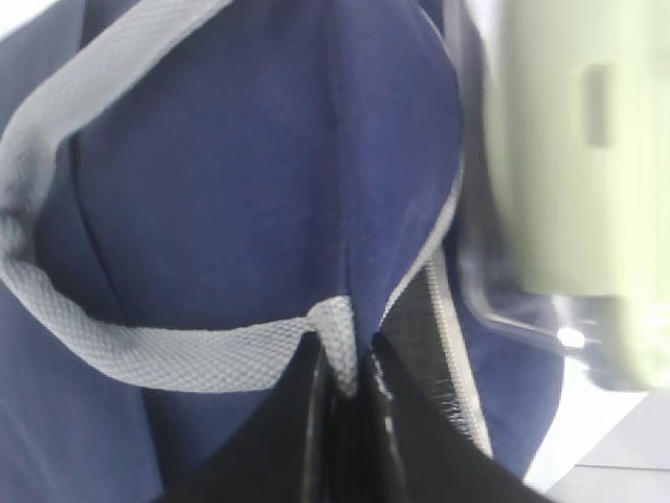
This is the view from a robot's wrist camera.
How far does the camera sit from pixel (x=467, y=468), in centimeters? Estimated at 6.7 centimetres.
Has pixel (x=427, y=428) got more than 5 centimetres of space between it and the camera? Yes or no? Yes
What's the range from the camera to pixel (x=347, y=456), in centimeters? It's roughly 10.2 centimetres from the lens.
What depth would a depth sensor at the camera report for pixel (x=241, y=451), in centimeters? 7.3 centimetres from the camera.
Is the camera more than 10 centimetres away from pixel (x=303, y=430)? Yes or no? No
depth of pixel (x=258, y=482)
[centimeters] I'd estimate 6.5 centimetres.
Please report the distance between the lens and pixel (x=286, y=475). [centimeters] 6.6 centimetres from the camera.
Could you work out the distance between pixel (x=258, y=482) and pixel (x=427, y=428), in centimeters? Looks like 2.8 centimetres.
